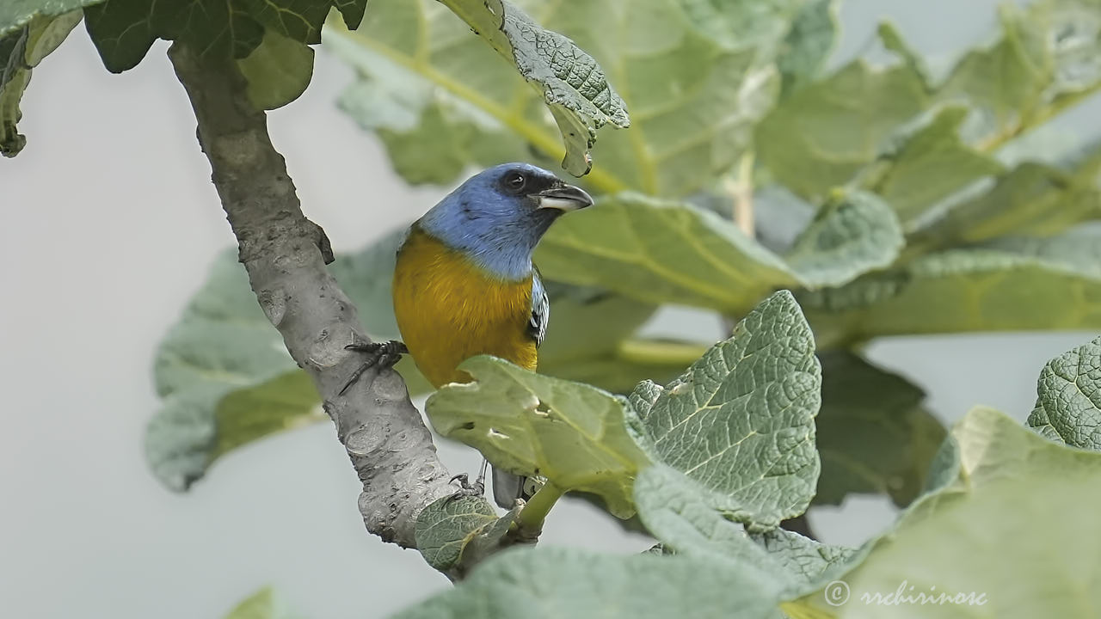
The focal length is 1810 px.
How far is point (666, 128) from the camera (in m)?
0.68
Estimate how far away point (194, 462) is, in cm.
64.8
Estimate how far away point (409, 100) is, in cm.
70.0
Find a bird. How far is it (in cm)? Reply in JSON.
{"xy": [478, 284], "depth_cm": 63.5}
